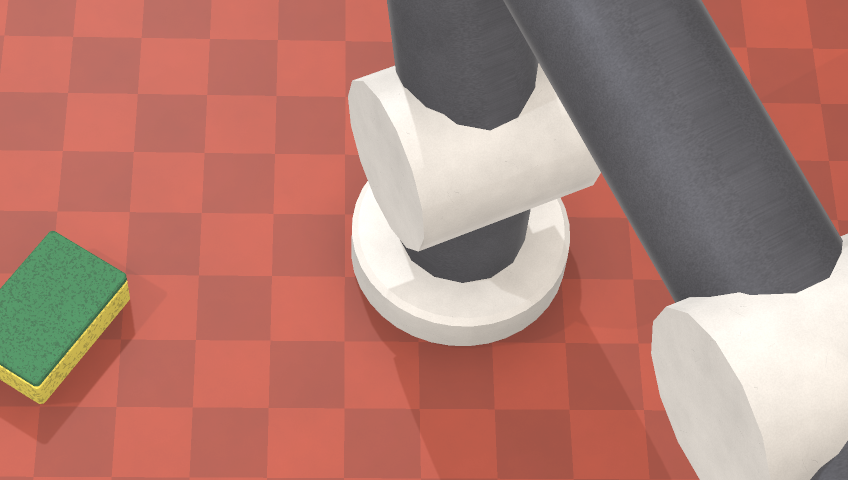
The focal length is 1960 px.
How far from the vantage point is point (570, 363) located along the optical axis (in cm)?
126.6

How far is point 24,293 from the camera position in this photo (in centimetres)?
123.6

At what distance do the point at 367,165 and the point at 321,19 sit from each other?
22.6cm

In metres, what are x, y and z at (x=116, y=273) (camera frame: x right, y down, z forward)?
(-0.196, 0.021, 1.246)

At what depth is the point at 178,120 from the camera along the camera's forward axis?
1346 millimetres

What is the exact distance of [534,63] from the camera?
3.696ft

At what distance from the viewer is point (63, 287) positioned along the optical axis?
1.24 metres

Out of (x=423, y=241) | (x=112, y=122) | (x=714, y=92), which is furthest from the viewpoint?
(x=112, y=122)

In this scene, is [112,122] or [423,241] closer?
[423,241]

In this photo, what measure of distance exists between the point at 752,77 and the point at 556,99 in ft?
0.98

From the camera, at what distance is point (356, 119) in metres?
1.19

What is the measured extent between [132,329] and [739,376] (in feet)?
1.68

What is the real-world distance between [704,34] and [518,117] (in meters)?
0.21

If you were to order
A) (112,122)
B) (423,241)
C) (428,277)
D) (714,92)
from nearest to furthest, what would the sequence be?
(714,92) < (423,241) < (428,277) < (112,122)

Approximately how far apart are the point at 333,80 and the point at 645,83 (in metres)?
0.48

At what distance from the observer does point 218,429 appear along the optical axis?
1230 mm

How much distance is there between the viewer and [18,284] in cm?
123.9

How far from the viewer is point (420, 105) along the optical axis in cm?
112.3

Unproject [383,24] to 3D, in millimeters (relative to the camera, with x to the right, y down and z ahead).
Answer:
(-29, -154, 1396)

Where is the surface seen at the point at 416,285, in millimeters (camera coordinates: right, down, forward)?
(-5, 29, 1250)

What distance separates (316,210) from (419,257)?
101mm

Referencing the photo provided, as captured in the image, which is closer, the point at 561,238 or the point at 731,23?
the point at 561,238

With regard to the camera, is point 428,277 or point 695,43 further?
point 428,277
